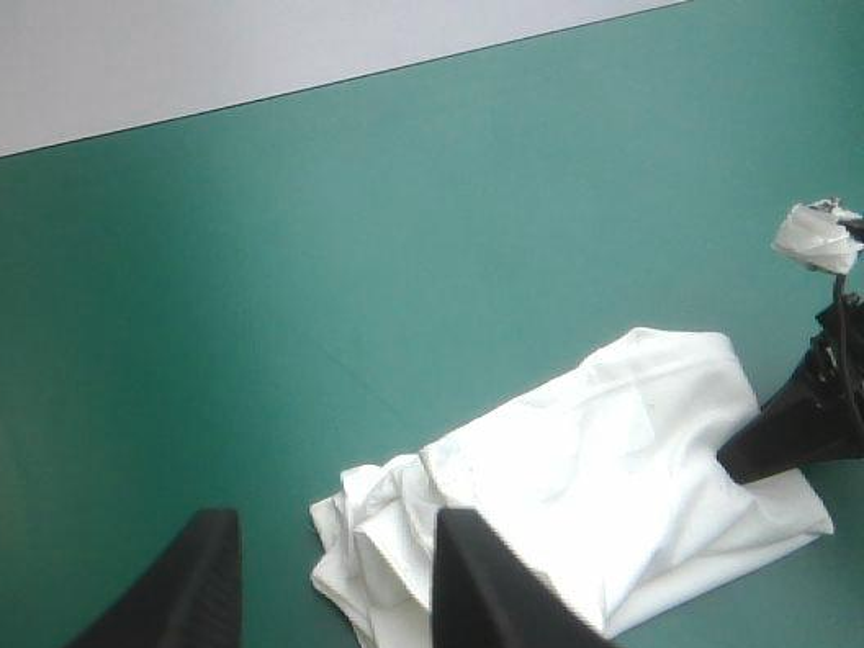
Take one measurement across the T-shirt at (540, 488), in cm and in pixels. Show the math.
True size ≈ 14.1 cm
Edge pixels: (500, 406), (614, 636)
Size in the image = √((614 - 500)² + (636 - 406)²) = 257 px
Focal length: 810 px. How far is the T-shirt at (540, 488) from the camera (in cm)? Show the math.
Distance = focal length · true size / size in the image = 810 · 14.1 / 257 = 44.4 cm
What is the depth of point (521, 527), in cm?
45.8
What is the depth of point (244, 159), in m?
0.609
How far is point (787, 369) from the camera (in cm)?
50.0
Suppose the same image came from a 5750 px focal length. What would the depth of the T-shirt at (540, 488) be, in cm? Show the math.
Distance = focal length · true size / size in the image = 5750 · 14.1 / 257 = 315.5 cm
